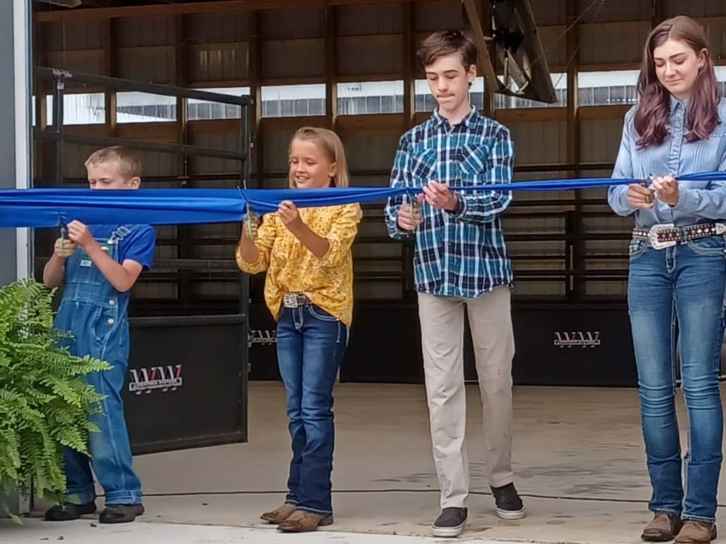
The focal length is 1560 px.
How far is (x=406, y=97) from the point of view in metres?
19.9

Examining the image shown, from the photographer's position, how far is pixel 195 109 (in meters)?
21.1

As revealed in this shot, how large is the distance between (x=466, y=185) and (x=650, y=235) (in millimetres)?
608

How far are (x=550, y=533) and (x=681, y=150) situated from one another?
1.20 metres

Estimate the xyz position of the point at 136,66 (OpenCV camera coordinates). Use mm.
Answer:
(-3071, -2785, 21183)

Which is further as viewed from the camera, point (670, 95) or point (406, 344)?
point (406, 344)

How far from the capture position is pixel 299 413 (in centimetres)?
486

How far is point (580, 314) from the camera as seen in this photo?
12.7 metres

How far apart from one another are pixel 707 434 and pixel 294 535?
1264mm

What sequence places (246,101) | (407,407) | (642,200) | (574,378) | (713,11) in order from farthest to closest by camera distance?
(713,11) > (574,378) > (407,407) > (246,101) > (642,200)

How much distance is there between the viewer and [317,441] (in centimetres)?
479

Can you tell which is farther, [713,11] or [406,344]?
[713,11]

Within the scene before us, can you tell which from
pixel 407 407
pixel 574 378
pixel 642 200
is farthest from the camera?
pixel 574 378

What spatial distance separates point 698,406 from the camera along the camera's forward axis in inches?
169

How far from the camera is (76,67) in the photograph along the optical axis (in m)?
22.1

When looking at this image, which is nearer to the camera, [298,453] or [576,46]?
[298,453]

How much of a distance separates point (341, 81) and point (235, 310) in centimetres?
499

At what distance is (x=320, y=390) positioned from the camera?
478 cm

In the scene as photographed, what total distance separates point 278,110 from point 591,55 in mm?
4257

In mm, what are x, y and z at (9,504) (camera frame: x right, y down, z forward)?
(-1123, 740, 4992)

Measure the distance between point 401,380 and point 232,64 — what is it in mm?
8361

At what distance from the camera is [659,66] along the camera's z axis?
14.2ft

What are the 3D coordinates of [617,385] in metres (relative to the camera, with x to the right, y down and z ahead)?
(2.04, 0.91, 12.48)
